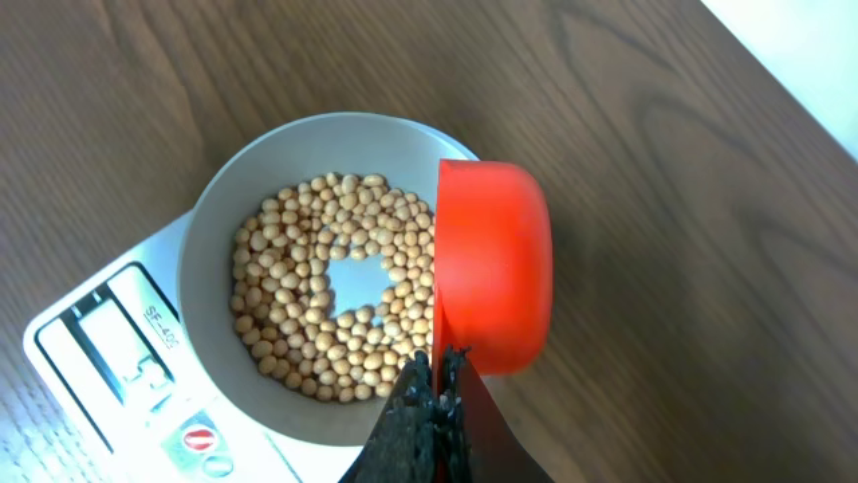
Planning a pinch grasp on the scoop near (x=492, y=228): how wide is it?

2.9 cm

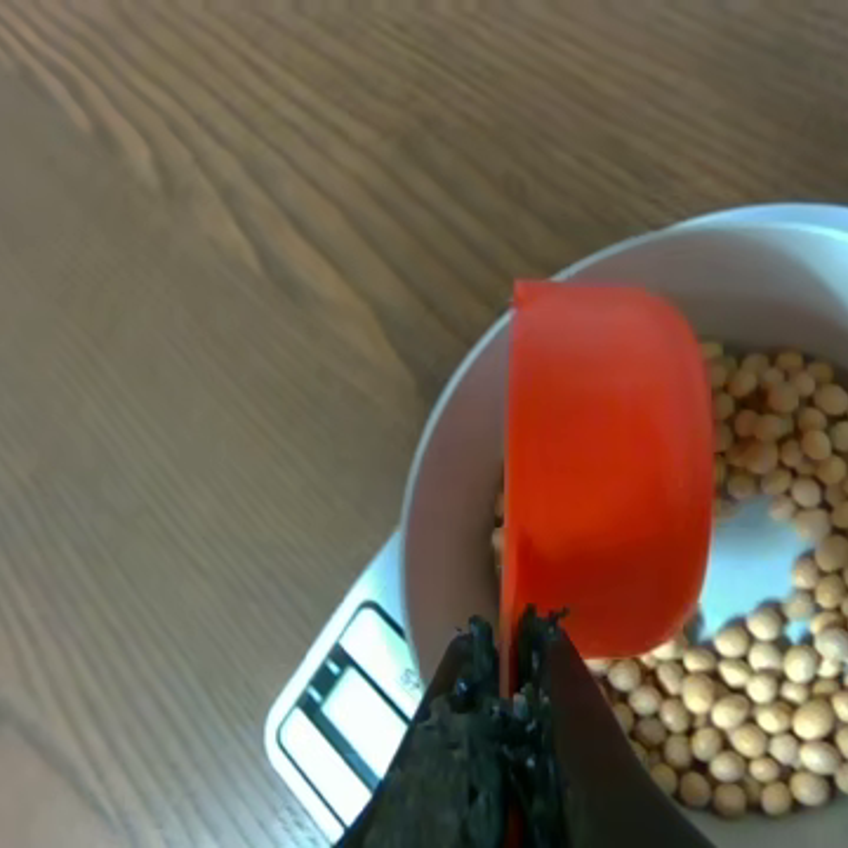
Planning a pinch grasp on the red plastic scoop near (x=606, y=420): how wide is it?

2.9 cm

